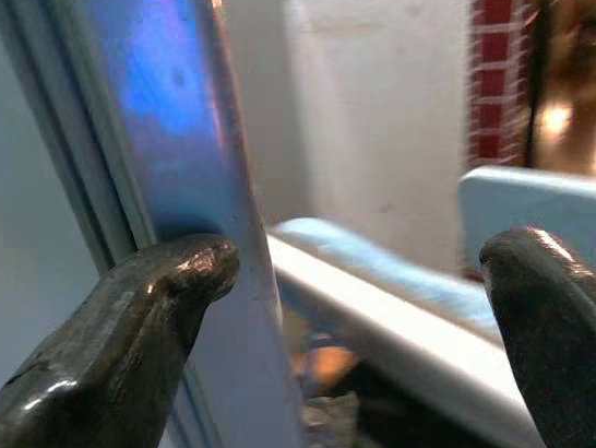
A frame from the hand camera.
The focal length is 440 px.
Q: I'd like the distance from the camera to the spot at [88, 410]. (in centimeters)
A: 5.9 cm
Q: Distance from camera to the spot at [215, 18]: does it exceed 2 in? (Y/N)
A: Y
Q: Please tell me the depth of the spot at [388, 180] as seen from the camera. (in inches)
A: 35.6 in
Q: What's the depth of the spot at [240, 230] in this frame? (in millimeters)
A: 108 mm
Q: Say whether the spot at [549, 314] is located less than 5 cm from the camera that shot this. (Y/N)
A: N
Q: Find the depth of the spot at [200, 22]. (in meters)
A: 0.089 m
